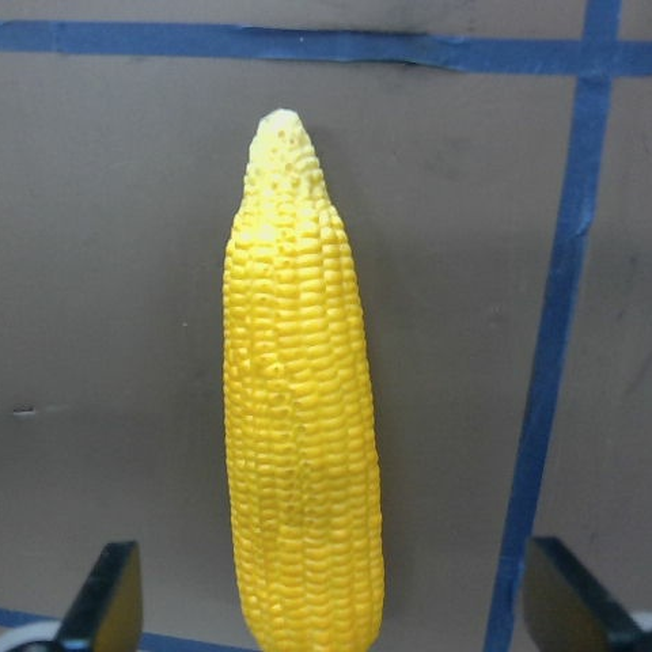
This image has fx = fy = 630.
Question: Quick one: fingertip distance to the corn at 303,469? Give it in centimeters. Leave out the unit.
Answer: 3.4

